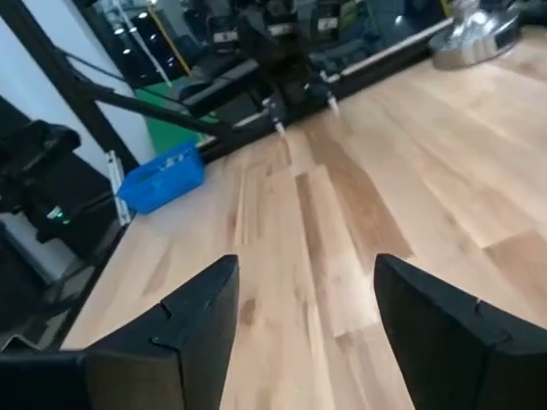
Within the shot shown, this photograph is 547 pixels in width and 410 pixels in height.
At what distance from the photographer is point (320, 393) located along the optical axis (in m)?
0.239

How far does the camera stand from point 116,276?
0.516 m

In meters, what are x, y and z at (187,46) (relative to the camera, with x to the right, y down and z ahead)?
(-0.804, -1.486, 3.438)

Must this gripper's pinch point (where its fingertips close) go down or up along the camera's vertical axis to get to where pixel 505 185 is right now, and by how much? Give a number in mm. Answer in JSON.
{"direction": "up", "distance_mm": 36}

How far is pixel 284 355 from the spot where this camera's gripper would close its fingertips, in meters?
0.192

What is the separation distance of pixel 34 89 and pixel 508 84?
3.561 meters

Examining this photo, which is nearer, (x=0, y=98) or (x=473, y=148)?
(x=473, y=148)

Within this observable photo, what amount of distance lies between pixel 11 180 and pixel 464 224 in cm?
77.6

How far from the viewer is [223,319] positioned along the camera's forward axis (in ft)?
0.283

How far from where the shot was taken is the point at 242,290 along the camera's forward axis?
362 mm

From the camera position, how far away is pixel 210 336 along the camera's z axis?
75 millimetres

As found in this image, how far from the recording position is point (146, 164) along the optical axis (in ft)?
2.372

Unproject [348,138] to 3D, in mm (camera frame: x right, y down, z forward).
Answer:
(109, -97, 534)

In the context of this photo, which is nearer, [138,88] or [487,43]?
[487,43]

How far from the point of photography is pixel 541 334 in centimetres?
6.0

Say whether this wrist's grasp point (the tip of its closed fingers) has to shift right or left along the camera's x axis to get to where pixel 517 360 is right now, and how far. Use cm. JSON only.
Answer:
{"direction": "right", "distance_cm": 2.3}

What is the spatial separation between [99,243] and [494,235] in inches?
126.79

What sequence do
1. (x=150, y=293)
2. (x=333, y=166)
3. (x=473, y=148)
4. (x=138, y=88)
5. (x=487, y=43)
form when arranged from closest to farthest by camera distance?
(x=473, y=148) → (x=150, y=293) → (x=333, y=166) → (x=487, y=43) → (x=138, y=88)

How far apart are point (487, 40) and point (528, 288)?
1.422ft

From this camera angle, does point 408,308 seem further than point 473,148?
No

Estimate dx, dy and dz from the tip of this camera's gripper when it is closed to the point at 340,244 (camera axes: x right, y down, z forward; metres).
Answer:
(0.052, 0.019, 0.243)

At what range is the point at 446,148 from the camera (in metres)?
0.398

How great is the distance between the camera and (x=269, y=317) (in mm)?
316

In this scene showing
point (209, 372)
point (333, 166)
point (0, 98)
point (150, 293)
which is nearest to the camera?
point (209, 372)

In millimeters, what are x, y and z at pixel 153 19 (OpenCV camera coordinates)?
(-1083, -1667, 3305)

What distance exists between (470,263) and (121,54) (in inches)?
150.37

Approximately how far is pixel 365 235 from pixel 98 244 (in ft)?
10.235
